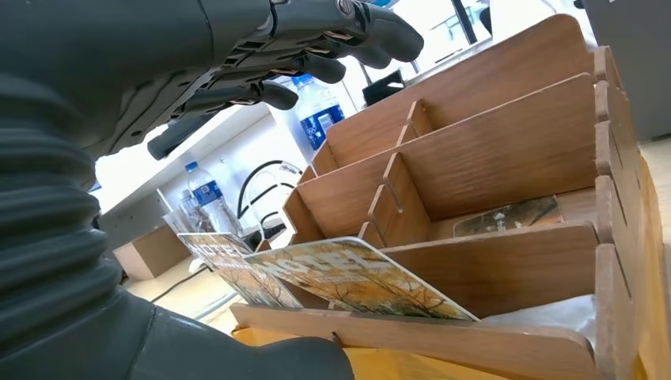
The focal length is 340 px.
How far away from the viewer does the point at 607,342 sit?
80mm

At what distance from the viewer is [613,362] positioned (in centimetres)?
7.8

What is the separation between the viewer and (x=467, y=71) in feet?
0.716

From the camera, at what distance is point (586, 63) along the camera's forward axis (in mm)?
182

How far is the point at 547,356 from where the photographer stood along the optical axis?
0.092 metres

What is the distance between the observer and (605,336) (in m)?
0.081
